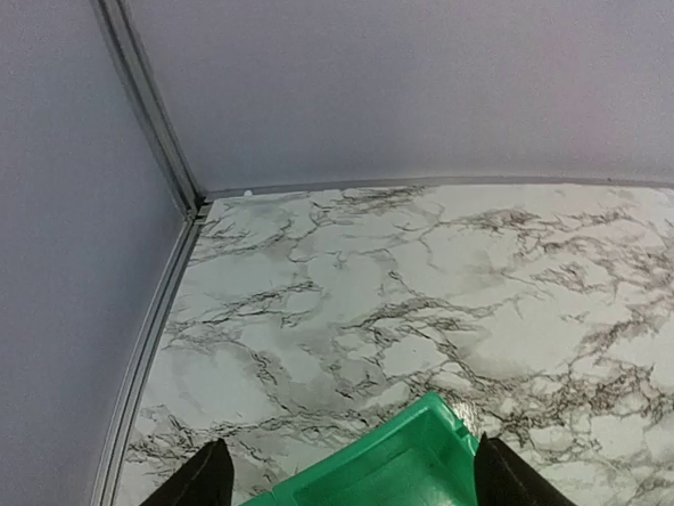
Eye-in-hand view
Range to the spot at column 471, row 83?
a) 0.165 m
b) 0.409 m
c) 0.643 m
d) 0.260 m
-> b
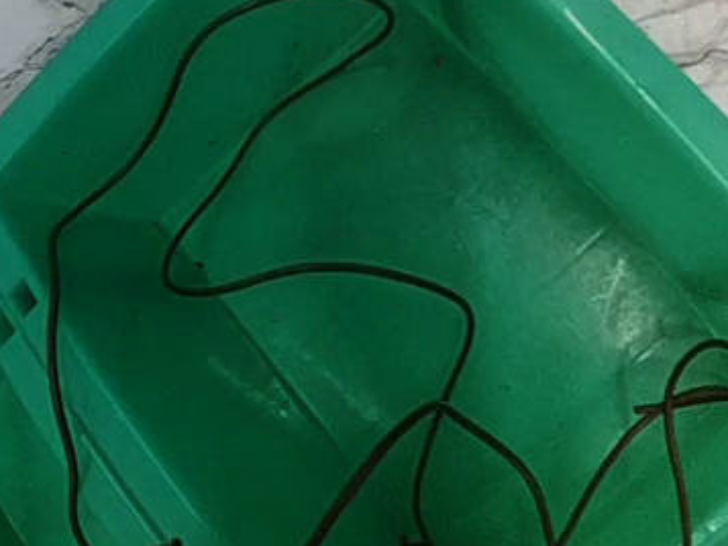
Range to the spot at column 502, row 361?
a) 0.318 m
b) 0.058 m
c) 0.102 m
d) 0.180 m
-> d
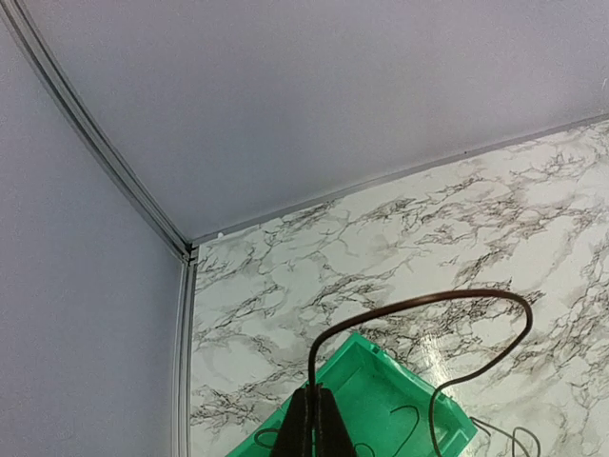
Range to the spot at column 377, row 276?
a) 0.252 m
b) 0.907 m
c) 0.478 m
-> c
